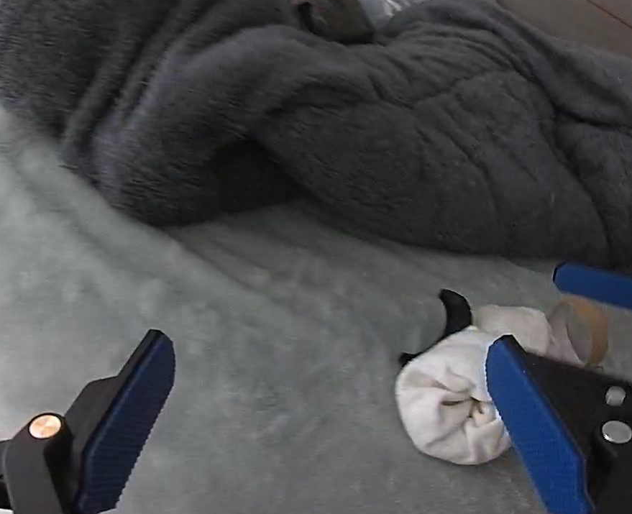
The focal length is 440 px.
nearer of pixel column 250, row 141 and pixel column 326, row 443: Pixel column 326, row 443
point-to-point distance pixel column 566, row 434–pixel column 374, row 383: 154 millimeters
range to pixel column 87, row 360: 180 millimeters
